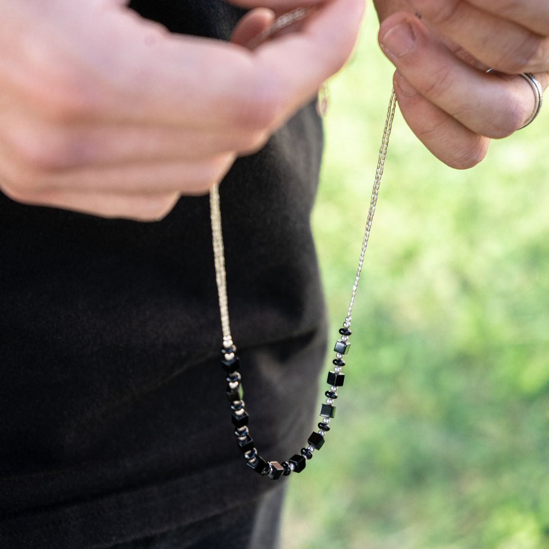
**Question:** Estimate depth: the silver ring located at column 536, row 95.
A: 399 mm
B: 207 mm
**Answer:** A

